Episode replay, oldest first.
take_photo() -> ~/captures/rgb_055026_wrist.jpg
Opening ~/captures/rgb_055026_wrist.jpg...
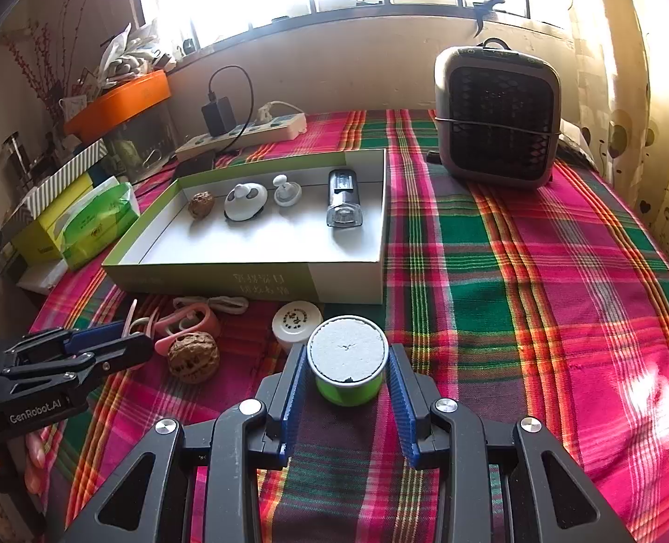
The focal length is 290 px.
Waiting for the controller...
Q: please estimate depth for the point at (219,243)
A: The point at (219,243) appears at a camera distance of 9.4 inches.
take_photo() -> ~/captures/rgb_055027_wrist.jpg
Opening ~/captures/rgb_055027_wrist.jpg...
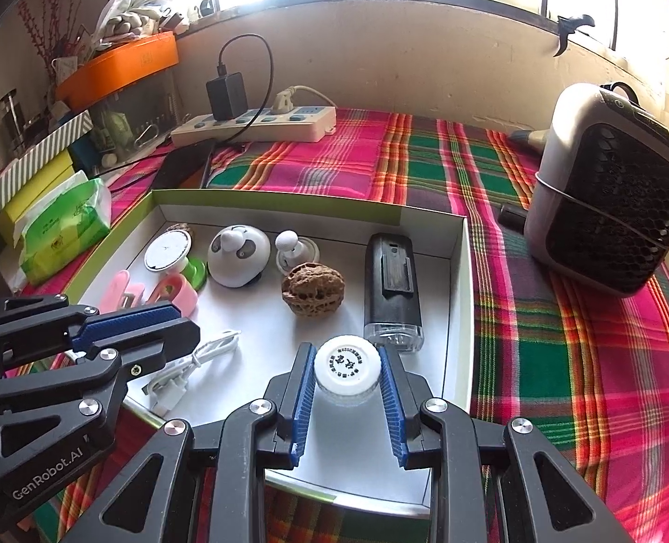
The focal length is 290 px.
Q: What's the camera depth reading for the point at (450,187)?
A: Looking through the camera, the point at (450,187) is about 9.3 inches away.
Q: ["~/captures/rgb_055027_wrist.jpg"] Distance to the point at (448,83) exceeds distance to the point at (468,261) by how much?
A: The offset in depth of the point at (448,83) relative to the point at (468,261) is 8.7 inches.
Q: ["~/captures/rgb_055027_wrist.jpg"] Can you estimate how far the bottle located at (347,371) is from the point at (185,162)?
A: Measured point to point, the point at (185,162) and the bottle located at (347,371) are 12.4 inches apart.
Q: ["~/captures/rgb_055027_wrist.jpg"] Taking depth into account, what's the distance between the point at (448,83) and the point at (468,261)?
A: The segment joining the point at (448,83) and the point at (468,261) has a length of 14.9 inches.
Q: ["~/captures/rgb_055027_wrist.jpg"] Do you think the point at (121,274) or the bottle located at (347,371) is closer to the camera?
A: Of the point at (121,274) and the bottle located at (347,371), nearest the camera position is the bottle located at (347,371).
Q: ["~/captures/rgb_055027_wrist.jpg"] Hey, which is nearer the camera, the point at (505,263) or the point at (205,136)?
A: Between the point at (505,263) and the point at (205,136), the one more in the foreground is the point at (505,263).
